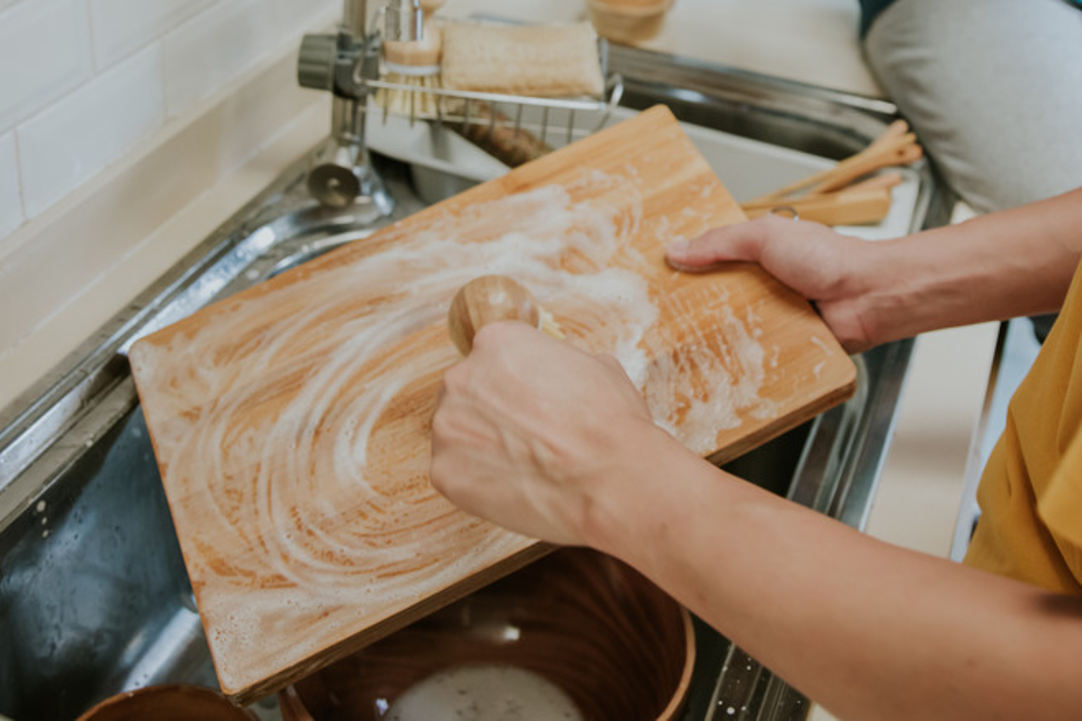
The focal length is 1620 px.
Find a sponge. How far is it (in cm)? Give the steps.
Position in the image: (522, 60)
Edges: (442, 55), (598, 63)
Span in the image = √((598 - 442)² + (63 - 55)²) = 156 px
Real span ≈ 12.1 cm
Distance from the camera = focal length · real span / span in the image = 1620 · 12.1 / 156 = 125.7 cm
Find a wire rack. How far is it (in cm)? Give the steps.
Position in the image: (491, 102)
Edges: (356, 86), (606, 116)
Span in the image = √((606 - 356)² + (116 - 86)²) = 252 px
Real span ≈ 20.1 cm
Distance from the camera = focal length · real span / span in the image = 1620 · 20.1 / 252 = 129.2 cm
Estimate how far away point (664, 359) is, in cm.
102.1
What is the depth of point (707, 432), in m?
0.986
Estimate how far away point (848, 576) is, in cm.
76.4
